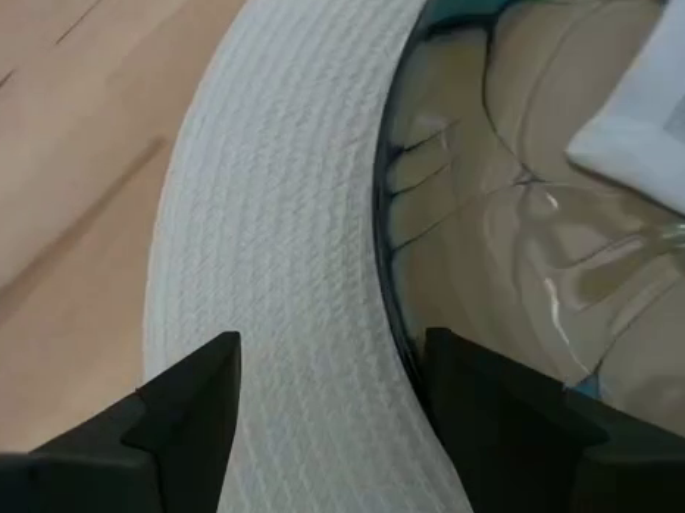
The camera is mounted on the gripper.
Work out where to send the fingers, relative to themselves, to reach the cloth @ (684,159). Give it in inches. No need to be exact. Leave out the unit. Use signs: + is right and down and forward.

[+3, -2, +1]

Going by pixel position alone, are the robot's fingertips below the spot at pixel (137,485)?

no

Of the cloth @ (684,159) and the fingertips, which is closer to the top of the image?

the cloth @ (684,159)

